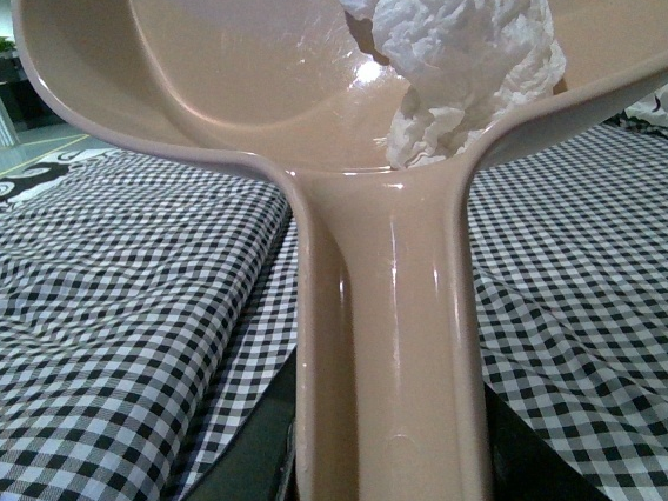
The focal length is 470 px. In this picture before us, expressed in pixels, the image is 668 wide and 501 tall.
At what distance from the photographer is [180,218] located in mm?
730

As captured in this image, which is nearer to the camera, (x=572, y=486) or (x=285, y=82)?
(x=572, y=486)

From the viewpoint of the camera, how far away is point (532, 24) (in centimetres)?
12.5

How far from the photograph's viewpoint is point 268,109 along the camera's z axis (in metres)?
0.172

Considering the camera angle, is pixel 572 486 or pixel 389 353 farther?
pixel 389 353

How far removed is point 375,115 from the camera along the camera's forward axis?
0.504ft

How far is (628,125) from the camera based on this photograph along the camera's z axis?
3.418 ft

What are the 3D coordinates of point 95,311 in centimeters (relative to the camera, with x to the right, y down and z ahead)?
(-26.9, 6.8, 52.5)

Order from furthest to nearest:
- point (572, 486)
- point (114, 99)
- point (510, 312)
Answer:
1. point (510, 312)
2. point (114, 99)
3. point (572, 486)

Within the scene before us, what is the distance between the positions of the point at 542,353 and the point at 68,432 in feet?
1.492

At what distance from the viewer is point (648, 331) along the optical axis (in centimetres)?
45.6

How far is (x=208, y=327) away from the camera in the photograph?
48.6 cm

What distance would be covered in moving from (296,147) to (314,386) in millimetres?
104

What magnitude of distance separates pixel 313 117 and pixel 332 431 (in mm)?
119

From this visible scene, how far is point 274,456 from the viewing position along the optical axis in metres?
0.066

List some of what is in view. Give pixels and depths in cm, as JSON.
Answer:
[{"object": "trash", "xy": [460, 47], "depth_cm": 12.5}]

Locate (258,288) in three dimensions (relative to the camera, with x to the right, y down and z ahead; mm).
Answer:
(-105, 53, 648)

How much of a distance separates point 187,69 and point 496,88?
4.65 inches
